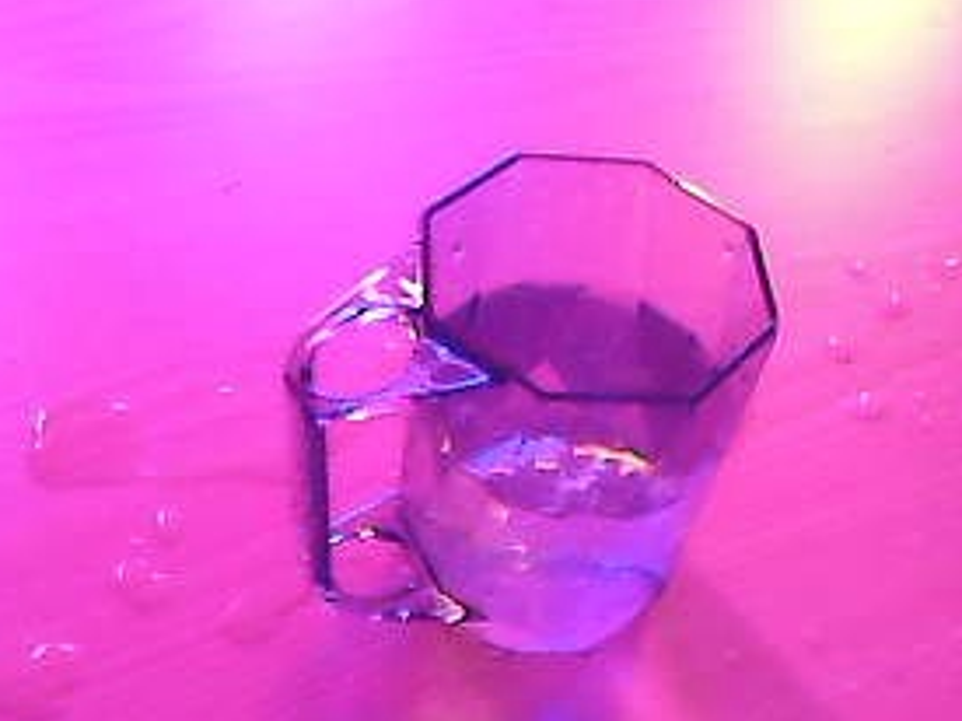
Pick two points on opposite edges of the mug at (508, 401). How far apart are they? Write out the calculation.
Actual size ≈ 12.2 cm
Opposite edges: (412, 618), (618, 158)
Size in the image = √((618 - 412)² + (618 - 158)²) = 504 px
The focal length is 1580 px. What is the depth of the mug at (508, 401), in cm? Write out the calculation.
Depth = focal length × actual size / size in the image = 1580 × 12.2 / 504 = 38.2 cm
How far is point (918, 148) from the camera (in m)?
0.583
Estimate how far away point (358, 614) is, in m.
0.389
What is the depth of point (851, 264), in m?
0.527
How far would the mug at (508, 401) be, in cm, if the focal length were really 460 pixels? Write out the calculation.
Depth = focal length × actual size / size in the image = 460 × 12.2 / 504 = 11.1 cm
